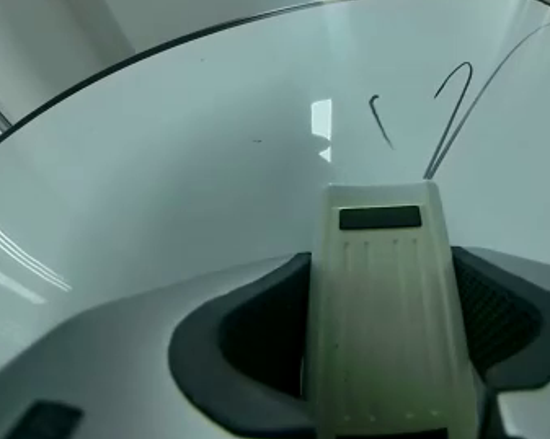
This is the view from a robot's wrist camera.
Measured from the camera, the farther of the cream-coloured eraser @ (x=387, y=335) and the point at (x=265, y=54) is the point at (x=265, y=54).
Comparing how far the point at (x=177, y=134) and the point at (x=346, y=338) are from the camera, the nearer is the point at (x=346, y=338).
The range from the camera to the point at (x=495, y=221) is 4 inches.
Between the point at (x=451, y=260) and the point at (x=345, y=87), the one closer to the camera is the point at (x=451, y=260).
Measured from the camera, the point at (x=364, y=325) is 3 inches away.
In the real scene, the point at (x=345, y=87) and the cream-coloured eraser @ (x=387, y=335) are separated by 7 inches, point to point.
